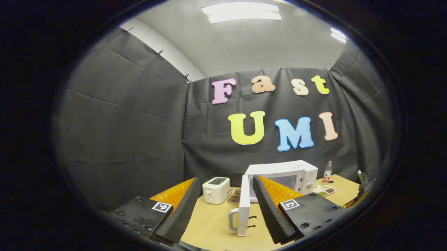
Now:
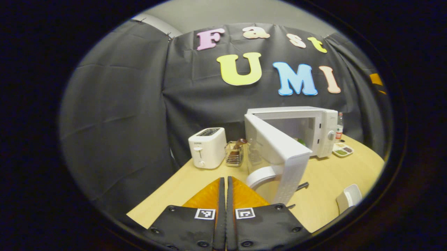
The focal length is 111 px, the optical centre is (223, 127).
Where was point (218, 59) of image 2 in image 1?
[229, 117]
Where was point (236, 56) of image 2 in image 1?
[244, 115]
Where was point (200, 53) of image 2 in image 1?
[214, 108]
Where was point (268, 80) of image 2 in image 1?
[269, 138]
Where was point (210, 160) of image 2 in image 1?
[216, 199]
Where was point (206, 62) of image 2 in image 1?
[219, 119]
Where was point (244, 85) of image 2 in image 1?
[249, 144]
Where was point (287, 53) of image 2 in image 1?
[290, 106]
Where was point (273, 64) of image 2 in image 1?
[275, 122]
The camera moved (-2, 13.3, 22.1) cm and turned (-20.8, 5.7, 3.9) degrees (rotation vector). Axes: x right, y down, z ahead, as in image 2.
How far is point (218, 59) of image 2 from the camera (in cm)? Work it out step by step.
Match in image 1: (229, 117)
Lens distortion: too large to triangulate
Depth ≈ 71.1 cm
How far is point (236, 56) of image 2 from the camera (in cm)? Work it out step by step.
Match in image 1: (244, 115)
Lens distortion: too large to triangulate
Depth ≈ 68.7 cm
